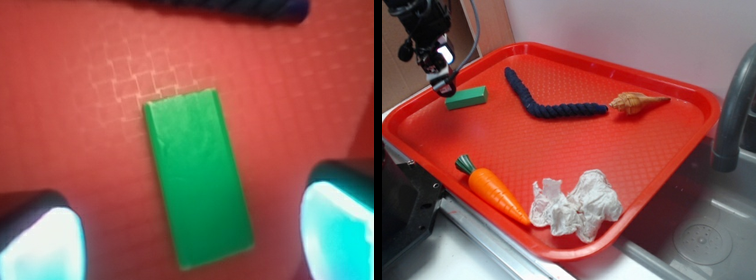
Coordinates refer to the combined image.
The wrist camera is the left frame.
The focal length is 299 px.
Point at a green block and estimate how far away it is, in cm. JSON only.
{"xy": [196, 178], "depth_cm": 10.7}
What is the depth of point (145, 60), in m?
0.13
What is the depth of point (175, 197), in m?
0.10
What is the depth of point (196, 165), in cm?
10.7
